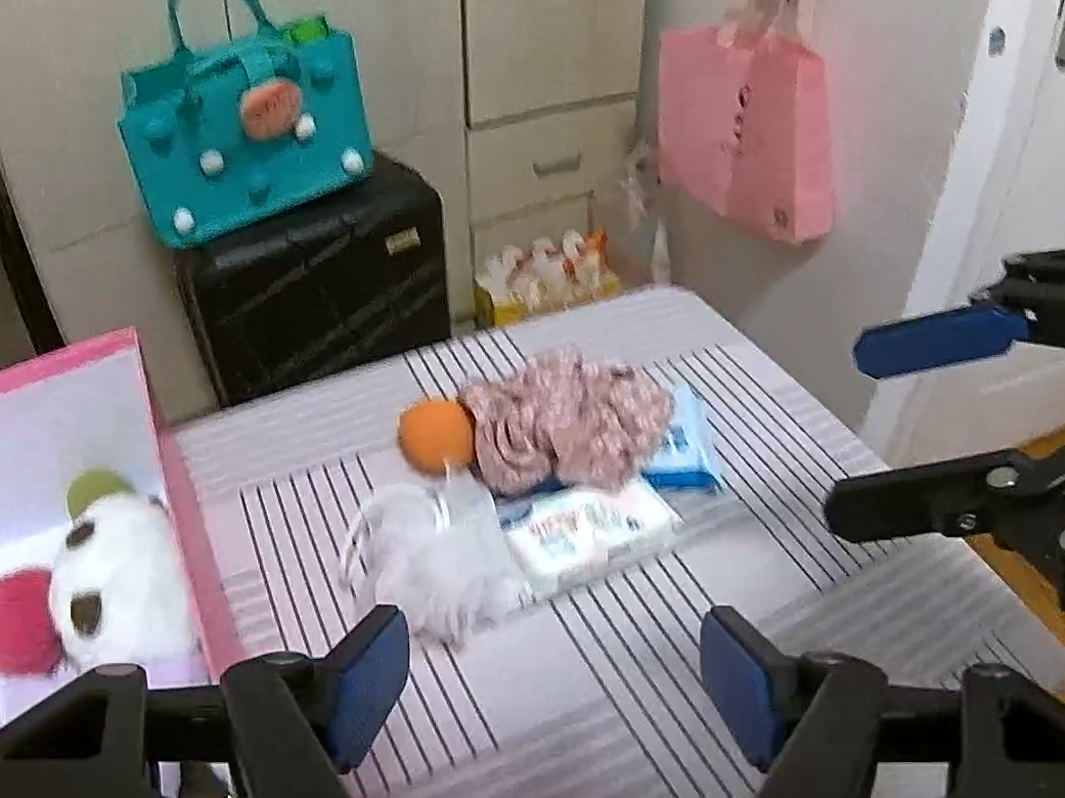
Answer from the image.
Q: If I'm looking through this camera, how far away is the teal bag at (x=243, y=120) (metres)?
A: Approximately 0.759 m.
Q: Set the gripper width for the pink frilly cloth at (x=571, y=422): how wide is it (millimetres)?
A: Maybe 103 mm.
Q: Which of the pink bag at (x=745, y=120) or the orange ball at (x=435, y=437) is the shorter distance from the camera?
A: The orange ball, it seems.
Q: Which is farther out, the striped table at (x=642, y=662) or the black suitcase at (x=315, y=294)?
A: The black suitcase is the more distant one.
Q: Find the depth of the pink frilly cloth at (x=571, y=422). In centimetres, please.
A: 37.7 cm.
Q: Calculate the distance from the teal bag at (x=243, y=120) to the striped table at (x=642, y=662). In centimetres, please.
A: Straight line: 73.3 cm.
